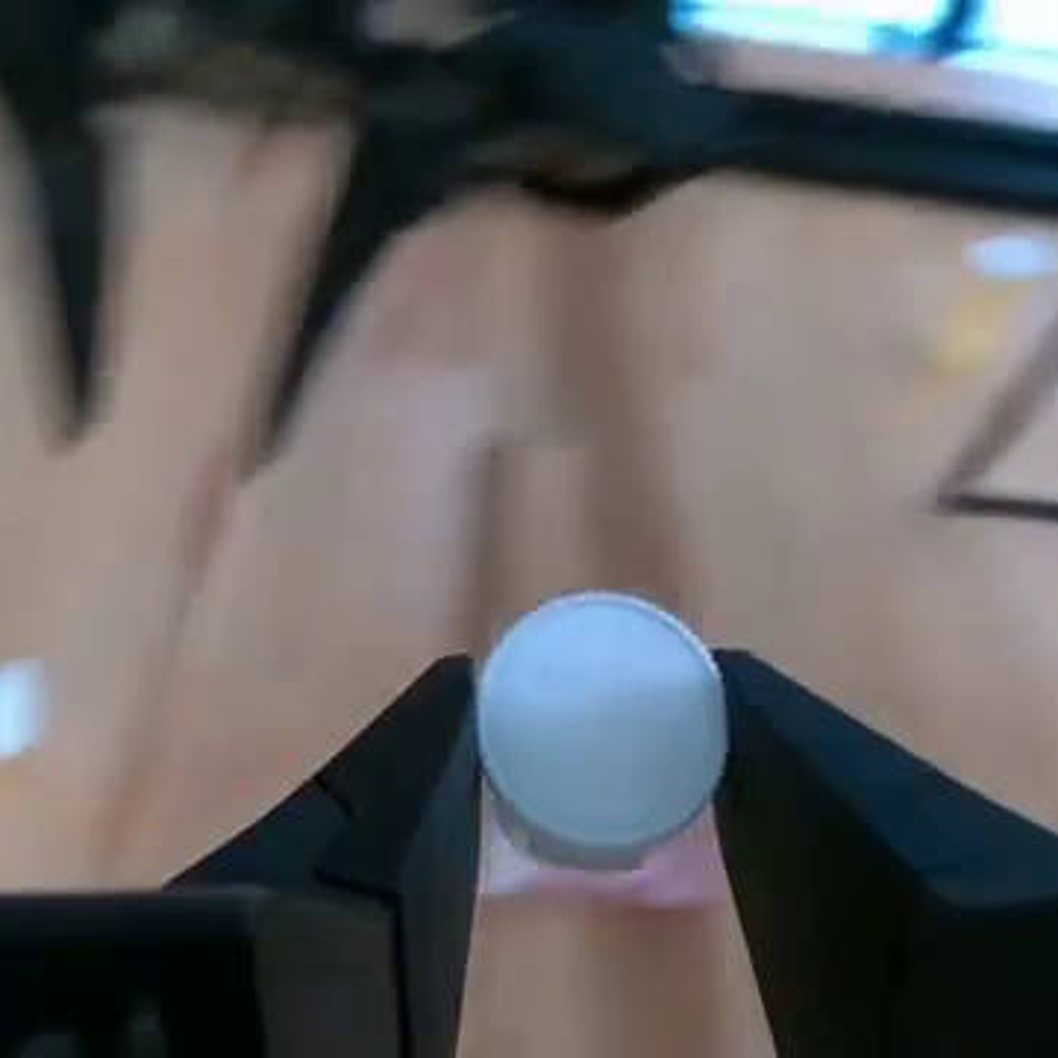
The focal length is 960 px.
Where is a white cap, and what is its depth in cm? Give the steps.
Position in the image: (598, 680)
Edges: (601, 595), (601, 868)
Size in pixels = 868 - 595 = 273 px
Real size ≈ 2.7 cm
Depth = focal length * real size / size in pixels = 960 * 2.7 / 273 = 9.5 cm
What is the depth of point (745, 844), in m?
0.09
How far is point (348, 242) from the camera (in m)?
0.20
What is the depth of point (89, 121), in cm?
18.6
